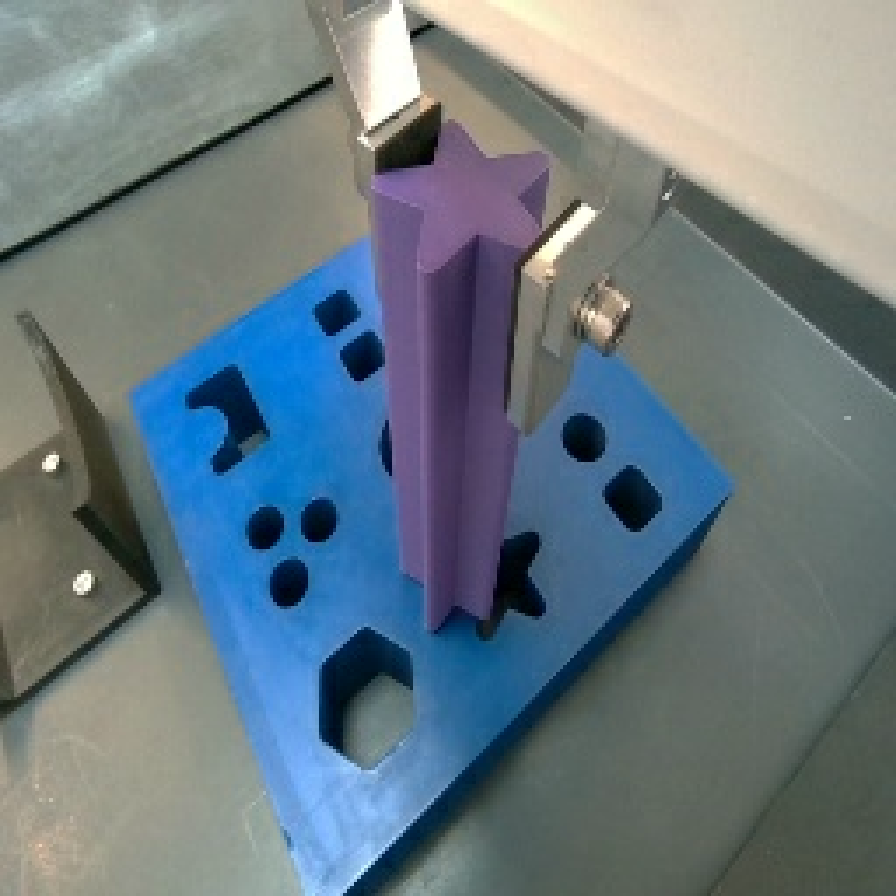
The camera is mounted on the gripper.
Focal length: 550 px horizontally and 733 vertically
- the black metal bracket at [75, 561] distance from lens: 31.0 centimeters.
